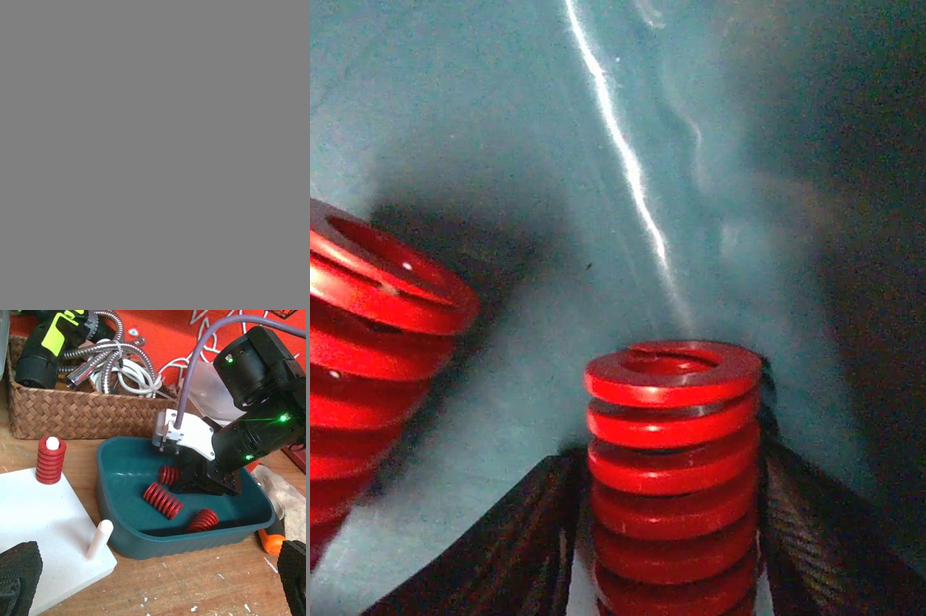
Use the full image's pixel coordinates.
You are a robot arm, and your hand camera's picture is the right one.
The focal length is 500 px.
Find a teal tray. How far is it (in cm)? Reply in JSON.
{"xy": [645, 154], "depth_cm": 8.7}
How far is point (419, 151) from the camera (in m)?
0.08
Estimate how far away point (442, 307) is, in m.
0.07
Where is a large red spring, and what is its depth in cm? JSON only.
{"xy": [672, 474], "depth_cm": 7.2}
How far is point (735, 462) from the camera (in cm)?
7.6
